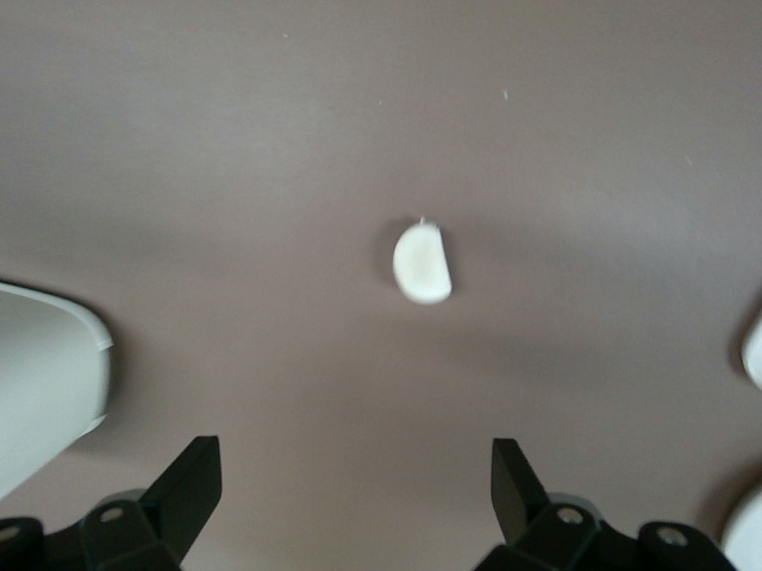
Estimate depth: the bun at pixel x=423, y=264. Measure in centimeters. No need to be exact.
37cm

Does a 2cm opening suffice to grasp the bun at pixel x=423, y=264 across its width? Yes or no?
no

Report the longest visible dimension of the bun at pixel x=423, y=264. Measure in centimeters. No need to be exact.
6cm

